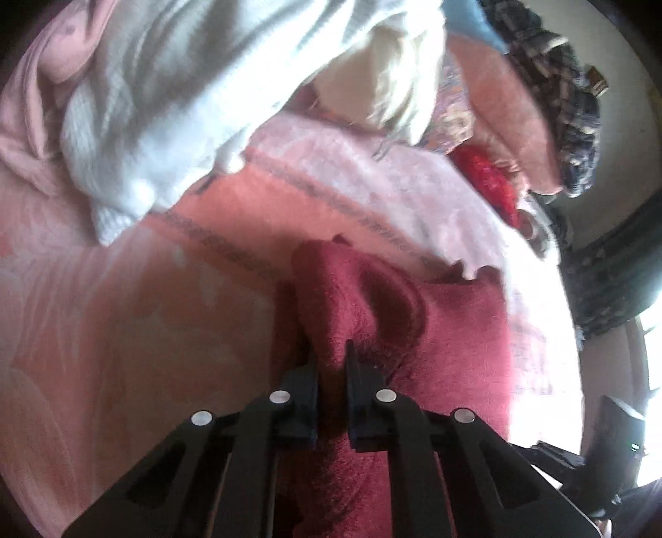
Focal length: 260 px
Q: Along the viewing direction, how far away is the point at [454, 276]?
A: Approximately 26.7 centimeters.
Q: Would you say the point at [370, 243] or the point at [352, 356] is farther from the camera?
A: The point at [370, 243].
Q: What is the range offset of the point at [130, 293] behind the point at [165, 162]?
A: Approximately 2.1 centimeters.
